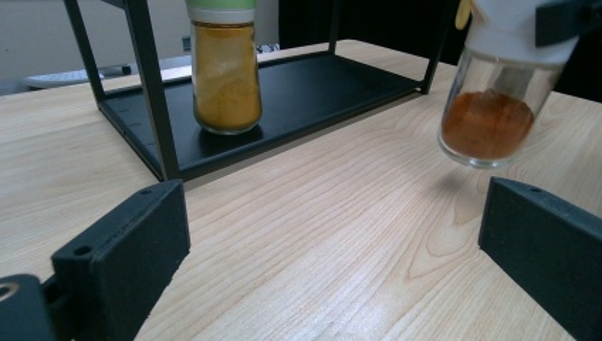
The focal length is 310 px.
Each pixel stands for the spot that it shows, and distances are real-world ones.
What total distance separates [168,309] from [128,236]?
128 mm

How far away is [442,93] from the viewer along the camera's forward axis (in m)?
0.49

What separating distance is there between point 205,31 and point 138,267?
234mm

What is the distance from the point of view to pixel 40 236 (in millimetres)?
209

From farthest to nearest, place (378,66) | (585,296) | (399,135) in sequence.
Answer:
(378,66)
(399,135)
(585,296)

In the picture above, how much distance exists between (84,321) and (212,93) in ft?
0.81

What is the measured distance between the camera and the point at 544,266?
0.08m

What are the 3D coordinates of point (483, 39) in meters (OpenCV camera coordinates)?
(0.124, -0.088, 0.206)

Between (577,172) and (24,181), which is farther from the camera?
(577,172)

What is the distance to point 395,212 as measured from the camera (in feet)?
0.82

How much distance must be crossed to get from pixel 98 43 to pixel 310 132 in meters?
1.45

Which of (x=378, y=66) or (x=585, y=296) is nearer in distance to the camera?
(x=585, y=296)

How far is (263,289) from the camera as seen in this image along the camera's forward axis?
0.19 meters

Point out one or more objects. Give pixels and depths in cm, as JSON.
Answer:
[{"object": "yellow spice jar", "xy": [222, 73], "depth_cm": 27.3}]

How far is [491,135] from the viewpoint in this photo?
229mm

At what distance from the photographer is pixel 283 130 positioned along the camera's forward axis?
327 mm

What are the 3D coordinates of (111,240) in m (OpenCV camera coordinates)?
(-0.039, 0.015, 0.063)

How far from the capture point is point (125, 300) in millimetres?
65
